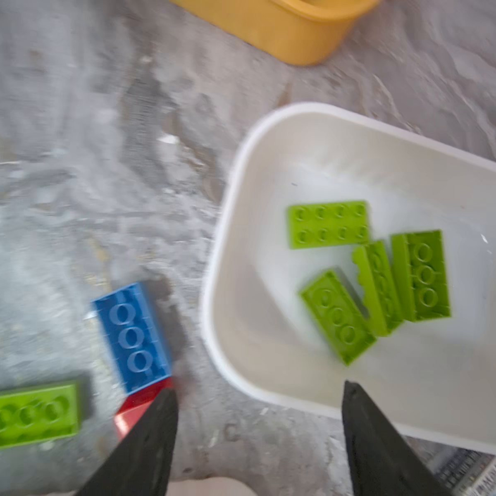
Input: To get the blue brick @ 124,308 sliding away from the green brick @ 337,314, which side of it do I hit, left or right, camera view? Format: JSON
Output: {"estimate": "right"}
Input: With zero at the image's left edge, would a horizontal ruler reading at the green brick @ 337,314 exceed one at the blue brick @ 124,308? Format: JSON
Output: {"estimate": "yes"}
